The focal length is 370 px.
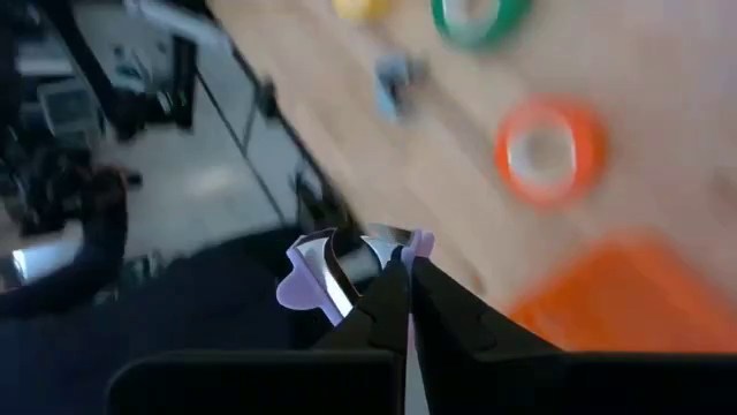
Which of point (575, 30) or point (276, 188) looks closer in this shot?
point (575, 30)

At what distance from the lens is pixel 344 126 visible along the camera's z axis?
40.2 centimetres

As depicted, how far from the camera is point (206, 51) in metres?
0.616

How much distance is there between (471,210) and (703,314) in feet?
0.515

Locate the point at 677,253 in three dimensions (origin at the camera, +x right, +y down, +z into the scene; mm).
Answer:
(176, 25, 211)

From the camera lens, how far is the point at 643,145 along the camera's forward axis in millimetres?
211

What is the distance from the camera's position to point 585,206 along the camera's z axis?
0.242 meters

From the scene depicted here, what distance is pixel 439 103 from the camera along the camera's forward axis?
306mm

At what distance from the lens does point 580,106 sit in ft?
0.752

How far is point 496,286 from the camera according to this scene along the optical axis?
31.3cm

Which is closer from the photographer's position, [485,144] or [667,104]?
[667,104]

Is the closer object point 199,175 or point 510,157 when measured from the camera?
point 510,157

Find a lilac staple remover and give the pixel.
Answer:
(328,273)

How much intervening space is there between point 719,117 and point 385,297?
211 mm

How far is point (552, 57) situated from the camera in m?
0.234

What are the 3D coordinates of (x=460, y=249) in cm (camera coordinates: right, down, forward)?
(8.0, 3.5, 33.2)

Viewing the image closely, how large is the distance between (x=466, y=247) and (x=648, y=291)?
0.434ft

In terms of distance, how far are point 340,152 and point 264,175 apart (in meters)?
2.048
